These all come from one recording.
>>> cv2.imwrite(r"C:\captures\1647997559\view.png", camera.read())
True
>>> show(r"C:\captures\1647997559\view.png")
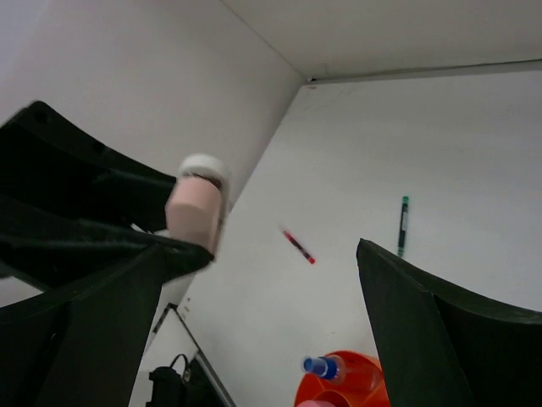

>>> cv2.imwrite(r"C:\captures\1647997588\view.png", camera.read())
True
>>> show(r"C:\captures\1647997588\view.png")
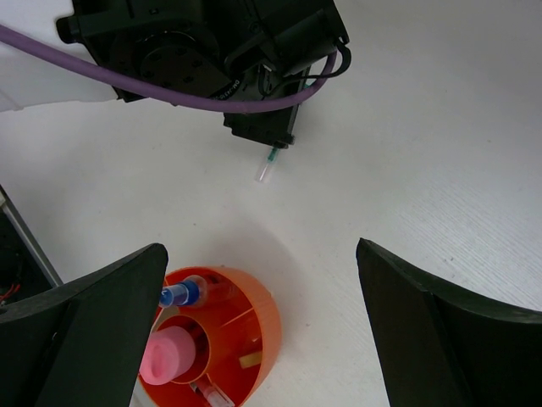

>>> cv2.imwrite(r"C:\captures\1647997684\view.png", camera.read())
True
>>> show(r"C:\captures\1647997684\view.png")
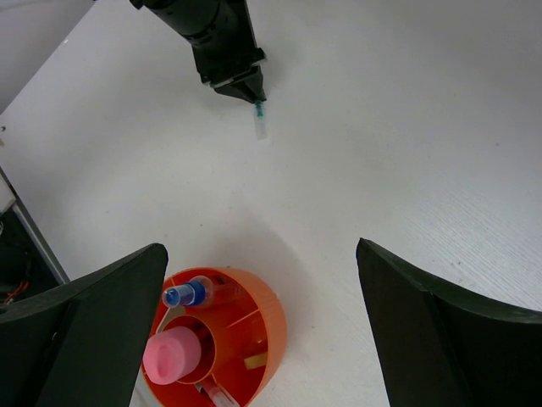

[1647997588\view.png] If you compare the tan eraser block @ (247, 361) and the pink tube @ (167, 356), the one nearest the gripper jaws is the pink tube.
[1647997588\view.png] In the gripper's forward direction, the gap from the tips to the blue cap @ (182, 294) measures 46 millimetres.
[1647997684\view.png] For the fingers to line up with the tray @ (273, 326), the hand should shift 6 millimetres right.
